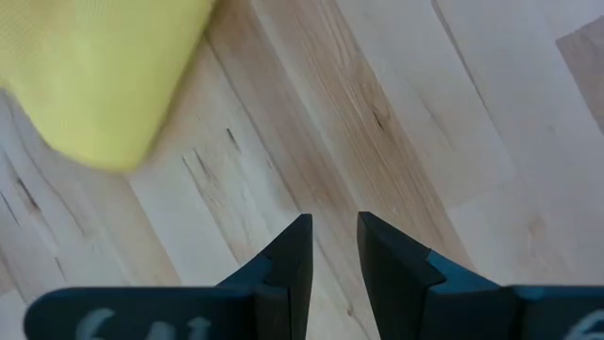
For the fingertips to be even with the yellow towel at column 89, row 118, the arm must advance 85 millimetres.
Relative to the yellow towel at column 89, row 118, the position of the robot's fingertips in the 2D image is lower.
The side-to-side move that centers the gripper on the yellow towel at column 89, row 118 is 140 millimetres left.
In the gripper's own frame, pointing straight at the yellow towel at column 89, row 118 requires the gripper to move up.
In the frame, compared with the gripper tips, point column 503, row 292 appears lower.
